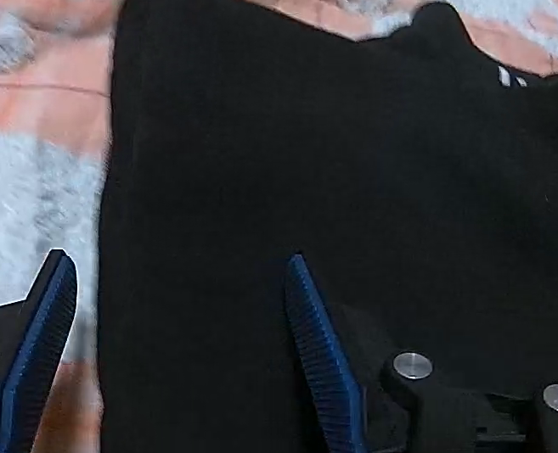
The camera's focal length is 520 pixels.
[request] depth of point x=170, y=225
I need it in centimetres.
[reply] 12.1
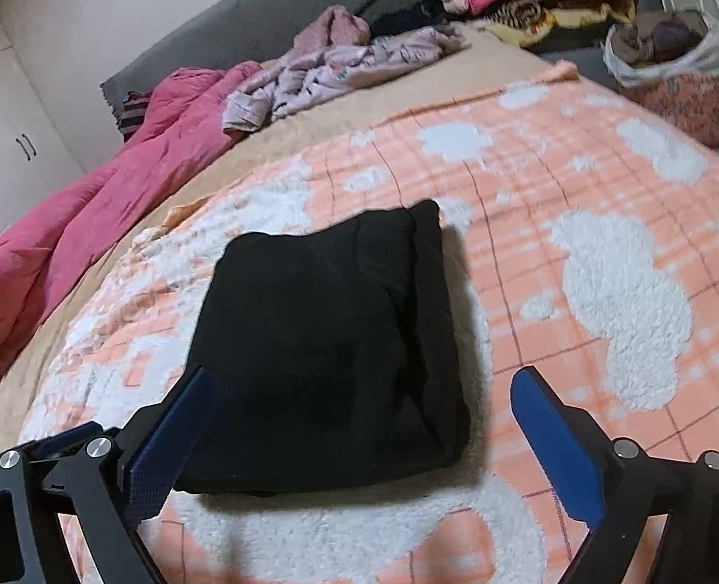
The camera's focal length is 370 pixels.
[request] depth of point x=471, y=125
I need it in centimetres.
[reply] 46.0
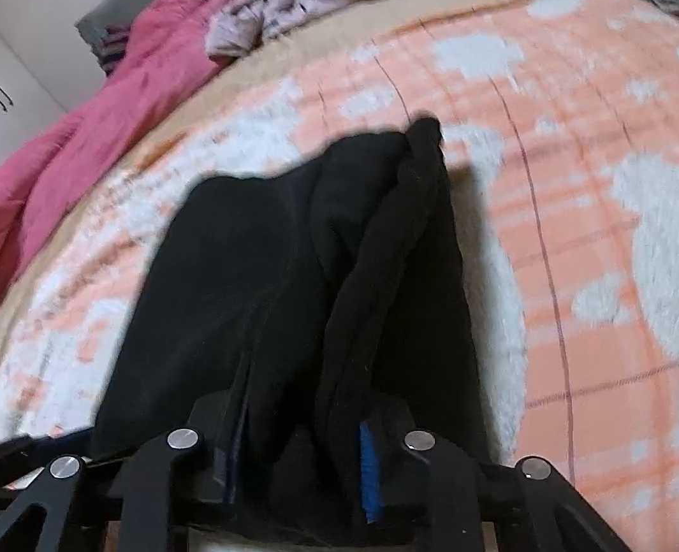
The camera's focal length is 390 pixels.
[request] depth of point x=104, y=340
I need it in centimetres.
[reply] 31.7
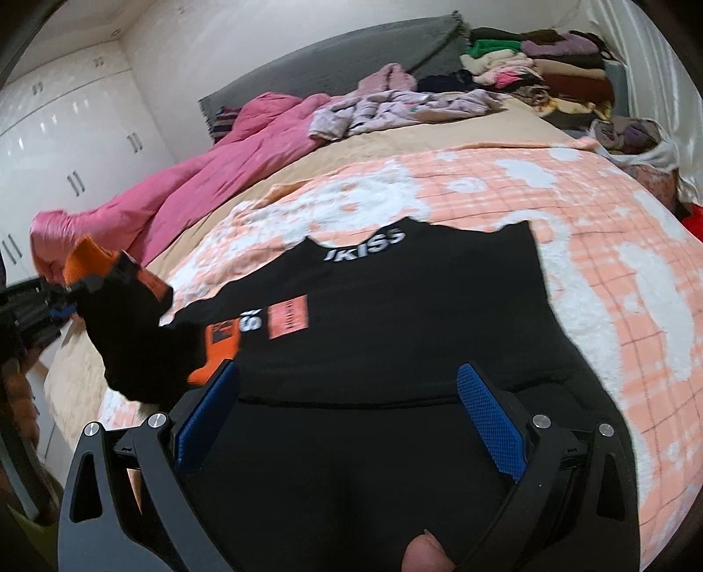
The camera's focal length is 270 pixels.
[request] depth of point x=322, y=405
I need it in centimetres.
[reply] 18.6
